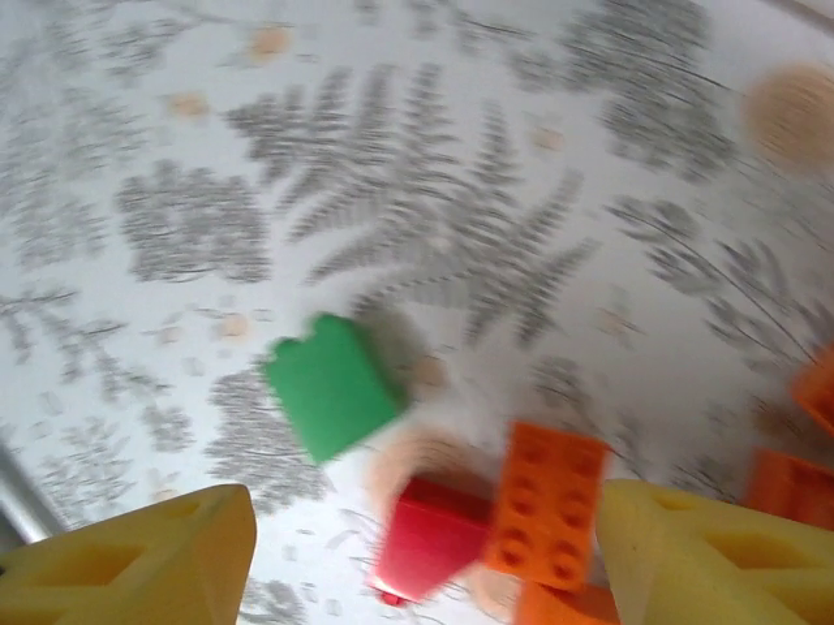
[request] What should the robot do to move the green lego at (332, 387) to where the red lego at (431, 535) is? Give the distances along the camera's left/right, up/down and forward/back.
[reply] right: 31 mm / down: 44 mm / back: 8 mm
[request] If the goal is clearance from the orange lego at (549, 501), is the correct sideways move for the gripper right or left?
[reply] left
